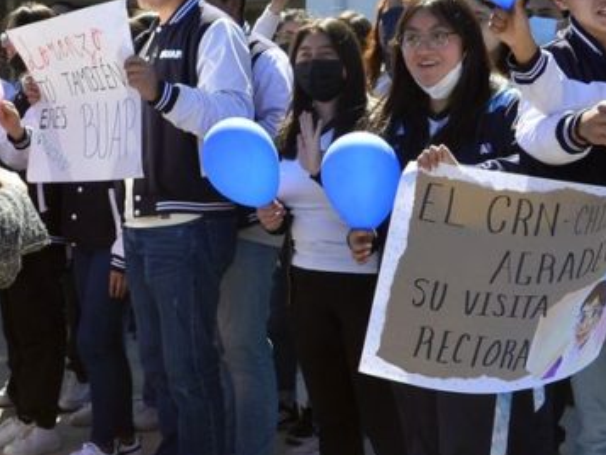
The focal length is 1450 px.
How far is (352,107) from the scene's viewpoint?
5407 millimetres

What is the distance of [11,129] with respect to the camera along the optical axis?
20.6 ft

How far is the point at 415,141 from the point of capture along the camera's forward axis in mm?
4677

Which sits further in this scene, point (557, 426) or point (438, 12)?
point (557, 426)

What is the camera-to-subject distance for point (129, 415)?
6.59m

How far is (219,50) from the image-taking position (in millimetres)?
5368

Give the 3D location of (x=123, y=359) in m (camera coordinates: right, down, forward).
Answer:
(-0.81, 0.59, 6.57)

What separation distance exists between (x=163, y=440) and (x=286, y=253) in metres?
0.99

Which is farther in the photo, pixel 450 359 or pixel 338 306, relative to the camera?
pixel 338 306

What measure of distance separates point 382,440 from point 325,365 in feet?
1.11

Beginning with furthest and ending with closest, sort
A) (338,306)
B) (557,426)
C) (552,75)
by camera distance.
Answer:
(557,426), (338,306), (552,75)

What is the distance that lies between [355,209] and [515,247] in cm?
46

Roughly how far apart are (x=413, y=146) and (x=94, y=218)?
2.31 m

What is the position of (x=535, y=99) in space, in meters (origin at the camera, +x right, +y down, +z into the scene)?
(0.67, -0.37, 4.22)

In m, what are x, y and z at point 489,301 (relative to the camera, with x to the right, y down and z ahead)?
(0.54, 0.21, 4.24)

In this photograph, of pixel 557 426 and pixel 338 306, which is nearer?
pixel 338 306

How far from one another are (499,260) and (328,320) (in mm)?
1122

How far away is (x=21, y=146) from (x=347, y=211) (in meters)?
3.09

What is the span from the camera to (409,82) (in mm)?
4717

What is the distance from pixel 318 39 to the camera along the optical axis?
17.7 ft

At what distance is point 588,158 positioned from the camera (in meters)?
4.28

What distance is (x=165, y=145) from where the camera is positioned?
5.47m

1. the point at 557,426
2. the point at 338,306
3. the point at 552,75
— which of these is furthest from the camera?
the point at 557,426
